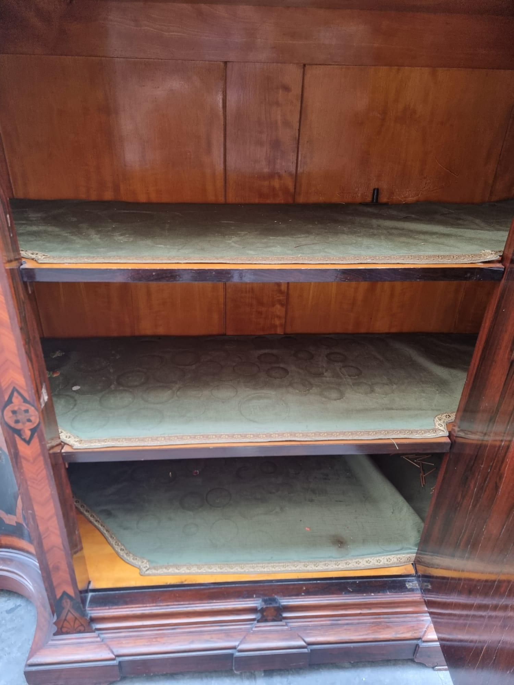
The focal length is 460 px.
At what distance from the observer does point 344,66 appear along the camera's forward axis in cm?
94

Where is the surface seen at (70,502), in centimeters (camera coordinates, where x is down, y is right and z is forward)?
(30, -35, 87)

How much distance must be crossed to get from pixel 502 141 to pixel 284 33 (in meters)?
0.53

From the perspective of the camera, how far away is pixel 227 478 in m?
1.20

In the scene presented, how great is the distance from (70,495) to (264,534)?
17.2 inches

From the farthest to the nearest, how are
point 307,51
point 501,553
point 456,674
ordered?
1. point 307,51
2. point 456,674
3. point 501,553

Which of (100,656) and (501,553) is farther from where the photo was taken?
(100,656)

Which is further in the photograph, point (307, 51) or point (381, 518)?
point (381, 518)

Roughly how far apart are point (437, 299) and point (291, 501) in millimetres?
634

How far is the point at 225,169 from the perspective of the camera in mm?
1017

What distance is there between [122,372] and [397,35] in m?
0.89

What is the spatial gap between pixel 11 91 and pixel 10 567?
3.39ft

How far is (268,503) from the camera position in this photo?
1135 millimetres

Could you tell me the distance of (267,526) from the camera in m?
1.07

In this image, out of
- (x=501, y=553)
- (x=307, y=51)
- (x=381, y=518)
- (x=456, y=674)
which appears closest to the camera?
(x=501, y=553)

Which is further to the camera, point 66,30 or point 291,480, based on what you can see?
point 291,480

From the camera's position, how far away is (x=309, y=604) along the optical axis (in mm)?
991

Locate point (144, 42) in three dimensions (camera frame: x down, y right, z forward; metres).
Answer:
(-0.57, -0.22, 0.89)

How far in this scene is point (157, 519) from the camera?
108cm

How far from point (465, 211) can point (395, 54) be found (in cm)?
35

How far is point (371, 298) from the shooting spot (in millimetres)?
1182

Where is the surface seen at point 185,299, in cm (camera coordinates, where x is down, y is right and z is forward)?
(-11, -17, 113)

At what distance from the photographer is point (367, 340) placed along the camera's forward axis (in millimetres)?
1186
